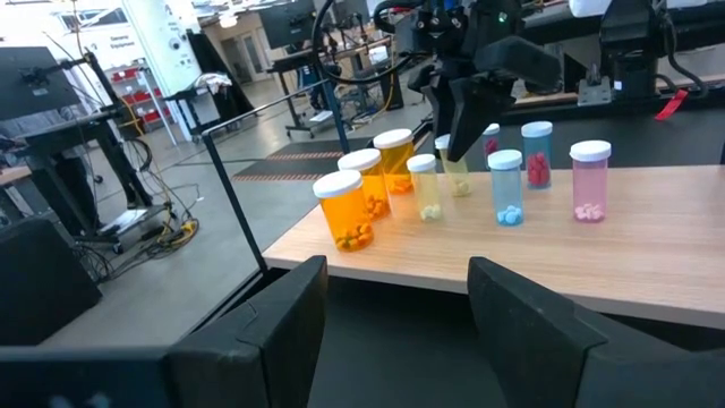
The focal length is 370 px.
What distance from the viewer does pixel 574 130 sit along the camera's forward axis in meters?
0.536

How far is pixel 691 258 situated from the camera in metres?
0.233

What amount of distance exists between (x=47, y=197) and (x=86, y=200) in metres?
0.205

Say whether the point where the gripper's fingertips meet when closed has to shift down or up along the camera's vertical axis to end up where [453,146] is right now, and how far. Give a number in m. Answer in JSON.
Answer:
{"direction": "up", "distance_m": 0.077}

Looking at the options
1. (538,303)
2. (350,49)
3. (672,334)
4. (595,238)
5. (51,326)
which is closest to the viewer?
(538,303)

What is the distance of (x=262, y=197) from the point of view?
2343mm

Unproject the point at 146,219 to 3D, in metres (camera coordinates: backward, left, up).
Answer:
(-2.445, 1.470, -0.081)

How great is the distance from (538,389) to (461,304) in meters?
0.237

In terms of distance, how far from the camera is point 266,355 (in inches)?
2.41

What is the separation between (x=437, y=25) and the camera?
0.322m

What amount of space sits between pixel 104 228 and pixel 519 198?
8.967ft

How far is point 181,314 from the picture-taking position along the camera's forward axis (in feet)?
5.090

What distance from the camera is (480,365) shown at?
24.7cm

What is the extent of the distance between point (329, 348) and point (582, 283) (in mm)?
191

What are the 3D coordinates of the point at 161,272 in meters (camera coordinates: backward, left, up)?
(-1.937, 1.085, -0.347)

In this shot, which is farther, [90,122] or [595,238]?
[90,122]

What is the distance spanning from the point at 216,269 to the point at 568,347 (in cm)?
193.0

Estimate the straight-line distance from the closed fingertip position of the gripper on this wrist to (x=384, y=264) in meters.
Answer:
0.211

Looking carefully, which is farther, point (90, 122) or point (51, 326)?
point (90, 122)

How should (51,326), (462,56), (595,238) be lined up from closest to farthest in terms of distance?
(595,238)
(462,56)
(51,326)

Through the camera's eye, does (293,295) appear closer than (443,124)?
Yes

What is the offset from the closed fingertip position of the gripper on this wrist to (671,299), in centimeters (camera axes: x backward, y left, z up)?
(-10.0, -16.7, -3.4)

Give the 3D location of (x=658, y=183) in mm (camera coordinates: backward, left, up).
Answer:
(-315, -255, 21)

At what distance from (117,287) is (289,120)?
243.7 cm

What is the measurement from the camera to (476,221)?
33.9cm

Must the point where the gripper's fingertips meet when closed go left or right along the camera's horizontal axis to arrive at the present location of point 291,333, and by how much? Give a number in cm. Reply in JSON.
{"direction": "left", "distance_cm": 2.5}

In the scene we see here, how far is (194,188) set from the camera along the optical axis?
9.915 ft
